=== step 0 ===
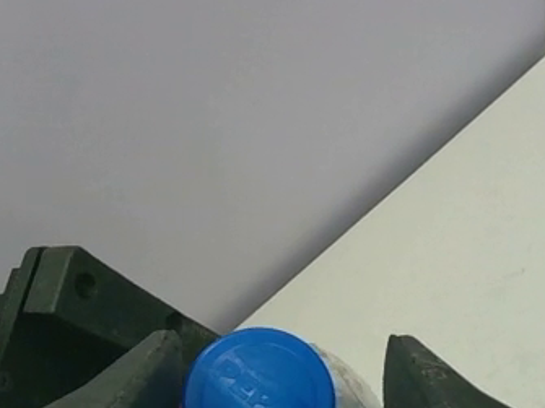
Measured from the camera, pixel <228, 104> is 658 mm away.
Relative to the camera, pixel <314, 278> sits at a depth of 795 mm.
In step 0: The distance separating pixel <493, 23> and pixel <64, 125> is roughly 523 mm.
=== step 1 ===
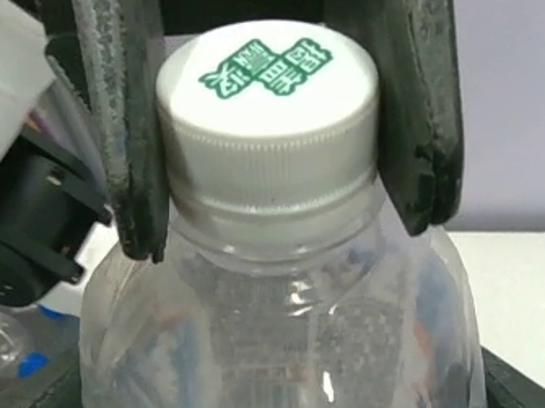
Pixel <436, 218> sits 83 mm from the camera.
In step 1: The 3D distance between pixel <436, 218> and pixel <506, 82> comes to 587 mm.
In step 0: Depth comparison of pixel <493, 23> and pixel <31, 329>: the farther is pixel <493, 23>.
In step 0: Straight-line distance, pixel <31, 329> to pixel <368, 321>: 571 mm.
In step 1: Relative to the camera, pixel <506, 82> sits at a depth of 628 mm.
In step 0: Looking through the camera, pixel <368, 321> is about 734 mm away.
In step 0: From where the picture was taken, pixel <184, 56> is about 611 mm away.
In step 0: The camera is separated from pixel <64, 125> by 573 mm.
